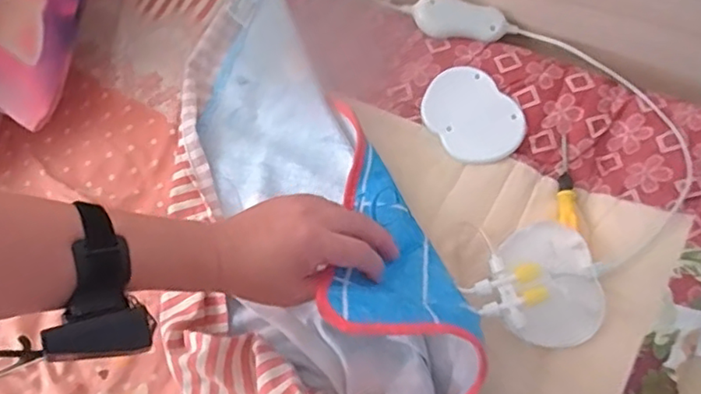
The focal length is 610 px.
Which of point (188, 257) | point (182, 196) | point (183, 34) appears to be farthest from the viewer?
point (183, 34)

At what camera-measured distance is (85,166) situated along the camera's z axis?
2.032 ft

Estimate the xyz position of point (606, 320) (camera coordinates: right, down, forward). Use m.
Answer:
(0.215, 0.104, 0.512)

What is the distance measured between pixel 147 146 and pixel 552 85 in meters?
0.412

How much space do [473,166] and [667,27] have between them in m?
0.229

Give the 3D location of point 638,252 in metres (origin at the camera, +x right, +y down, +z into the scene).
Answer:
(0.247, 0.048, 0.523)

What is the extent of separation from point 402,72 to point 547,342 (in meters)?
0.295

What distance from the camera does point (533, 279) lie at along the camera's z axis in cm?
50.0

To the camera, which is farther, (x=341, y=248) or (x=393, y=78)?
(x=393, y=78)

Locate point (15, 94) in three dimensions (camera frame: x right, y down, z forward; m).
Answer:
(-0.320, -0.098, 0.582)

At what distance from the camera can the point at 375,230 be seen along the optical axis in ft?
1.617

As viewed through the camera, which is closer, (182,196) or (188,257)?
(188,257)

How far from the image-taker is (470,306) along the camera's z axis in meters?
0.499

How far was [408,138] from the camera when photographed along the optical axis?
59.6 cm

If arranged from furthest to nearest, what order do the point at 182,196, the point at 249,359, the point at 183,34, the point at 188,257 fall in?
the point at 183,34
the point at 182,196
the point at 249,359
the point at 188,257

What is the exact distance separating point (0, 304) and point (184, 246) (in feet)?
0.401

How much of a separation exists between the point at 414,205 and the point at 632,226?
0.630 feet

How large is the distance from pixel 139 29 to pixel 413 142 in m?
0.339

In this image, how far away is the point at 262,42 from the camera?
651 millimetres

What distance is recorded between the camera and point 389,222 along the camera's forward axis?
0.541 m

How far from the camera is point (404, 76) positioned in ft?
2.037

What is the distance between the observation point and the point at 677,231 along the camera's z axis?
0.520 metres

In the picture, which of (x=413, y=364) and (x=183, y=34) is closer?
(x=413, y=364)
